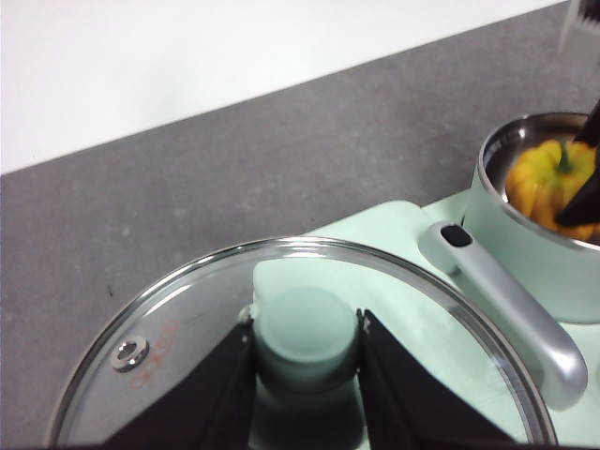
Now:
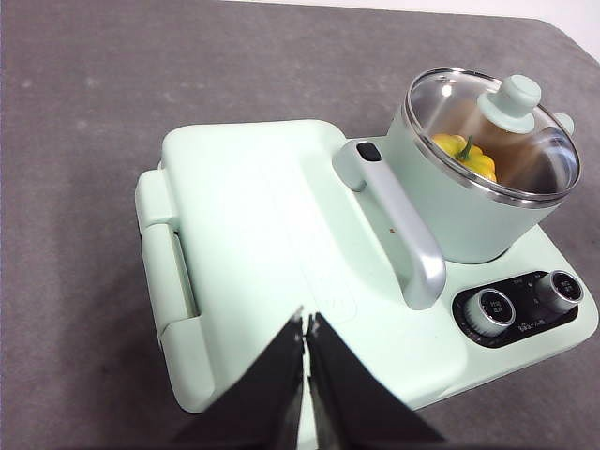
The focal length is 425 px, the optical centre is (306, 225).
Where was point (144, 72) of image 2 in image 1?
[221, 188]
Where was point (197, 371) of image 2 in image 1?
out of view
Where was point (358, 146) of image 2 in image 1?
[443, 232]
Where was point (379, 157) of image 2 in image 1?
[469, 239]
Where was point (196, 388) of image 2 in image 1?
out of view
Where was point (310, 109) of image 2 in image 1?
[380, 175]
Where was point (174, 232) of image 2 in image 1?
hidden
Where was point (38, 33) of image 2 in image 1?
[127, 179]
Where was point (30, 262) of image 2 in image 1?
hidden
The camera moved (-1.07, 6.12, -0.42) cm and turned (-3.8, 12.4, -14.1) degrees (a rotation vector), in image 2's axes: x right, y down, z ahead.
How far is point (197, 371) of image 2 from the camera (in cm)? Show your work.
Same point in image 1: out of view, so can't triangulate
Estimated depth ≈ 24.6 cm
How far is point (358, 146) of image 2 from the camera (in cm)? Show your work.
Same point in image 1: (443, 232)
Lens distortion: small
Without the rotation = (443, 232) rotated by (3.8, -12.4, 14.1) degrees = (345, 225)
Parallax in y = 225 - 146 = 79 px
Pixels from centre = 225 - 225 = 0 px
Depth = (focal length × move down - pixels from centre × move ahead) / parallax = (425 × 6.12 - 0 × (-0.42)) / 79 = (2601 - 0) / 79 = 2601 / 79 = 32.9 cm
